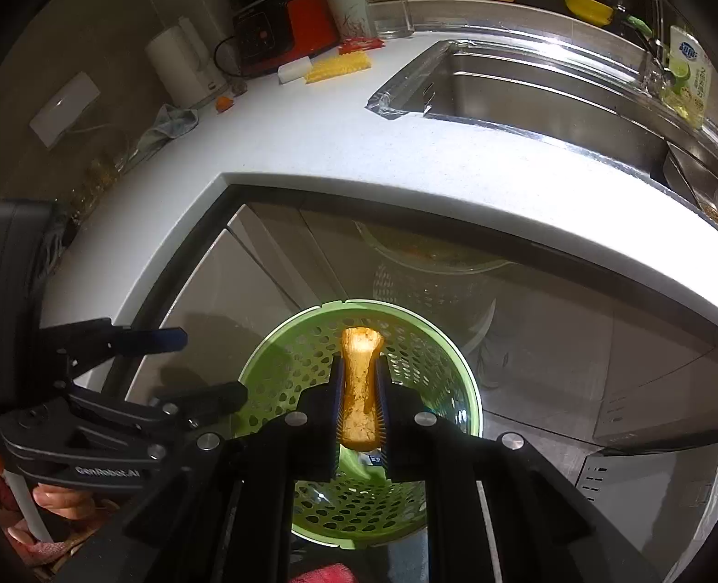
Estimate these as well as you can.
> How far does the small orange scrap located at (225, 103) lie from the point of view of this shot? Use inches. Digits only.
14.9
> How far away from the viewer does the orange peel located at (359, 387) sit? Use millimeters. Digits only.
111
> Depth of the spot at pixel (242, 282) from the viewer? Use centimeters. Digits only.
33.2
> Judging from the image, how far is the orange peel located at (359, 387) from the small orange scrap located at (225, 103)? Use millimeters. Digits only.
513
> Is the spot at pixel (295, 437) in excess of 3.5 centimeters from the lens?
Yes
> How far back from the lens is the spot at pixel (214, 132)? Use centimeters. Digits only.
33.2
